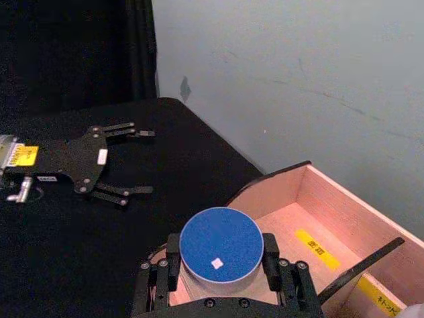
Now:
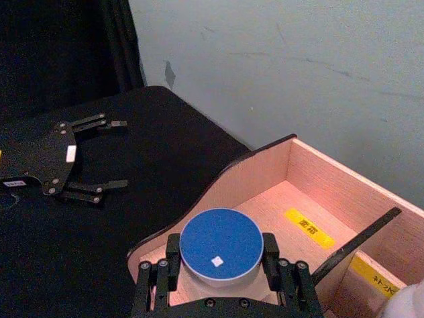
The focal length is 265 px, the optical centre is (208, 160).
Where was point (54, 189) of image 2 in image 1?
[85, 188]
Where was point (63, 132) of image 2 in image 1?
[95, 136]
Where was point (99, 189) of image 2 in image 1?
[126, 193]
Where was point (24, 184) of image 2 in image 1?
[55, 180]
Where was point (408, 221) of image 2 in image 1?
[411, 251]
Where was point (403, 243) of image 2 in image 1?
[404, 271]
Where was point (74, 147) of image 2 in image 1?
[105, 151]
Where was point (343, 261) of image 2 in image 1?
[349, 283]
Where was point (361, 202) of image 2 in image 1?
[367, 230]
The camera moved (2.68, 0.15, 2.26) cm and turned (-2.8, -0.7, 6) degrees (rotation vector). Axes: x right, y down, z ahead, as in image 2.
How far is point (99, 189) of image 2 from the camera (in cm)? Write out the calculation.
In image 1: (126, 193)
Lens distortion: small
Corrected for the turn = (126, 193) rotated by (2.8, 0.7, -6) degrees = (133, 188)
Shift in x = 133 - 99 = 34 px
Pixels from centre = 133 - 208 = -75 px
Depth = (focal length * move right - pixels from centre * move ahead) / shift = (265 * 2.68 - (-75) * 2.26) / 34 = (710.2 - (-169.5)) / 34 = 879.7 / 34 = 25.9 cm
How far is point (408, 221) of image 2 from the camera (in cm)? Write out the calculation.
In image 1: (411, 251)
Lens distortion: small
Corrected for the turn = (411, 251) rotated by (2.8, 0.7, -6) degrees = (421, 216)
Shift in x = 421 - 408 = 13 px
Pixels from centre = 421 - 208 = 213 px
Depth = (focal length * move right - pixels from centre * move ahead) / shift = (265 * 2.68 - 213 * 2.26) / 13 = (710.2 - 481.38) / 13 = 228.82 / 13 = 17.6 cm
